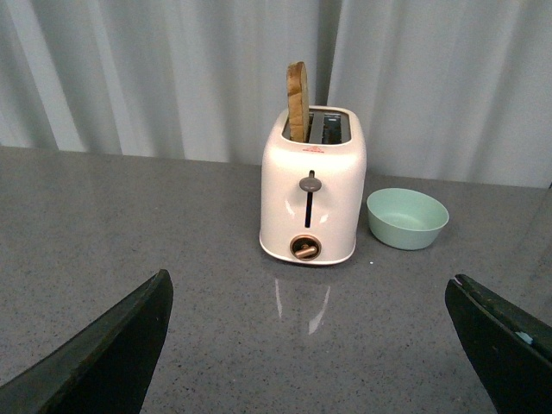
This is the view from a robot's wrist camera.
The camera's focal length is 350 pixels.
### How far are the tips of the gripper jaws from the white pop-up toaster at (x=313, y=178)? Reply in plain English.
The distance separating the white pop-up toaster at (x=313, y=178) from the fingertips is 27.4cm.

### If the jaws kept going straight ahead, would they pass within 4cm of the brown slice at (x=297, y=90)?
Yes.

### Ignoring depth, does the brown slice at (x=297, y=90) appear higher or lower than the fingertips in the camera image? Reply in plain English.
The brown slice at (x=297, y=90) is higher in the camera image.

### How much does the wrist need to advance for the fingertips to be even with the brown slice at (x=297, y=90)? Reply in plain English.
Looking down the gripper's axis, the fingertips are behind the brown slice at (x=297, y=90) by 35.6cm.

